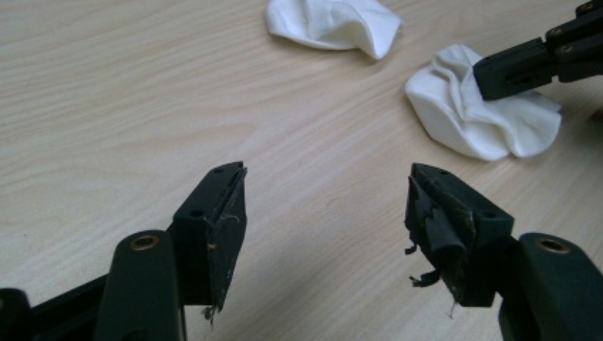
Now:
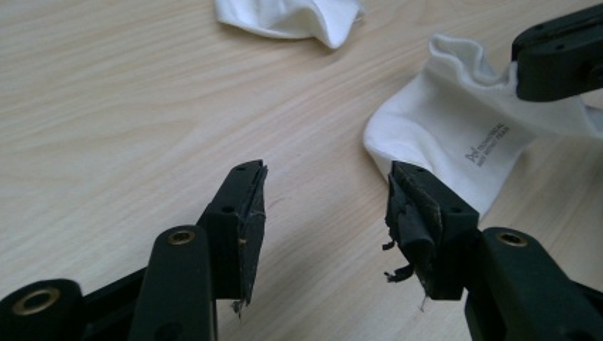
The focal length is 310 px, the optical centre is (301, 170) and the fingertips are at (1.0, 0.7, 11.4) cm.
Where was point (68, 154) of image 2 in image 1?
[146, 152]
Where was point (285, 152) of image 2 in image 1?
[338, 155]
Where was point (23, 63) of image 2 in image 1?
[103, 70]
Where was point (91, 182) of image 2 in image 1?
[168, 177]
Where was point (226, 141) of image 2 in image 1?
[284, 143]
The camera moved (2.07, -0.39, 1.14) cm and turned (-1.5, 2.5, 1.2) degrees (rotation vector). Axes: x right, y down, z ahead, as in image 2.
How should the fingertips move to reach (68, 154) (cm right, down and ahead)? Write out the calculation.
Same point in image 1: (146, 152)
Lens distortion: small
Without the rotation = (146, 152) rotated by (1.5, -2.5, -1.2) degrees = (128, 147)
Disparity in x = 128 - 68 = 60 px
Pixels from centre = 128 - 301 = -173 px
Depth = (focal length * move right - pixels from centre * move ahead) / disparity = (310 * 2.07 - (-173) * 1.14) / 60 = (641.7 - (-197.22)) / 60 = 838.92 / 60 = 14.0 cm
Right of the camera = (x - centre x) * depth / focal length = (68 - 301) * 14.0 / 310 = -10.5 cm
Down from the camera = (y - centre y) * depth / focal length = (154 - 170) * 14.0 / 310 = -0.7 cm
Offset = (right, down, depth) - fingertips = (-10.5, -0.7, 14.0) - (1.0, 0.7, 11.4) = (-11.5, -1.4, 2.6) cm
Between the fingers? no
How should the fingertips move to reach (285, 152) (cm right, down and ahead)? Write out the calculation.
Same point in image 1: (338, 155)
Lens distortion: small
Without the rotation = (338, 155) rotated by (1.5, -2.5, -1.2) degrees = (324, 146)
Disparity in x = 324 - 285 = 39 px
Pixels from centre = 324 - 301 = 23 px
Depth = (focal length * move right - pixels from centre * move ahead) / disparity = (310 * 2.07 - 23 * 1.14) / 39 = (641.7 - 26.22) / 39 = 615.48 / 39 = 15.8 cm
Right of the camera = (x - centre x) * depth / focal length = (285 - 301) * 15.8 / 310 = -0.8 cm
Down from the camera = (y - centre y) * depth / focal length = (152 - 170) * 15.8 / 310 = -0.9 cm
Offset = (right, down, depth) - fingertips = (-0.8, -0.9, 15.8) - (1.0, 0.7, 11.4) = (-1.8, -1.6, 4.4) cm
Between the fingers? no
